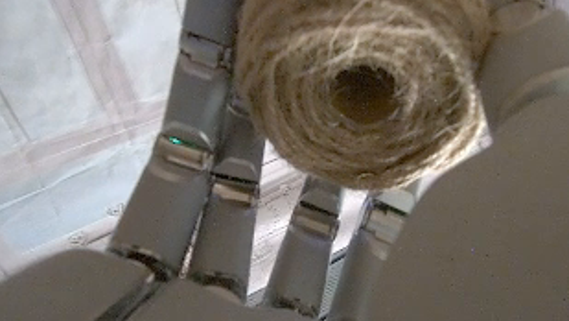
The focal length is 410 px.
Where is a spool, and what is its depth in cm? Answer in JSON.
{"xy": [361, 21], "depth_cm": 8.3}
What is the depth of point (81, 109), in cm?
45.6
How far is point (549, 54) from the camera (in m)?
0.080
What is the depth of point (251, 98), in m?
0.100
